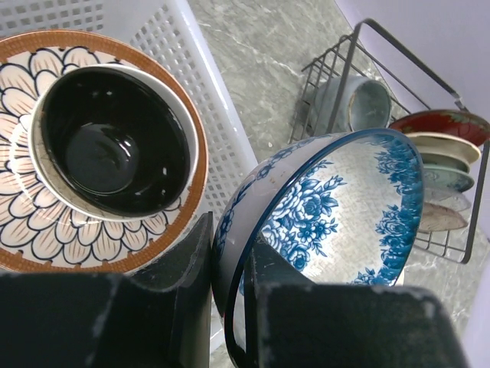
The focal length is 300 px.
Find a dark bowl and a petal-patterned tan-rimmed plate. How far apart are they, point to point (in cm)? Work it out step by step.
Dark bowl: at (115, 139), depth ≈ 23.8 cm
Petal-patterned tan-rimmed plate: at (44, 235), depth ≈ 24.6 cm
Difference in the image plane ≈ 10.0 cm
Depth difference = 24.6 - 23.8 = 0.8 cm
Distance = √(difference in the image plane² + depth difference²) = √(10.0² + 0.8²) = 10.0 cm
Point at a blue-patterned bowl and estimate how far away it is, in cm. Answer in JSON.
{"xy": [335, 199], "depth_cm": 16.9}
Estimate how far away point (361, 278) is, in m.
0.171
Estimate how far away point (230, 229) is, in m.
0.105
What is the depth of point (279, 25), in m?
0.441
